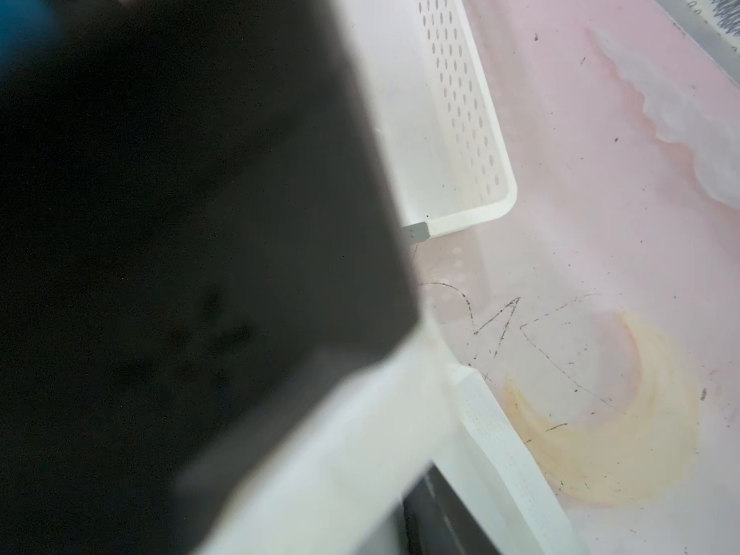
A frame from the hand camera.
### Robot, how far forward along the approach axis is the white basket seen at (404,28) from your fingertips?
Around 14.1 inches

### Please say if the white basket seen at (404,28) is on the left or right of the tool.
Right

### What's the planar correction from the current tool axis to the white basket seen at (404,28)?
Right by 3.1 inches / up by 5.7 inches

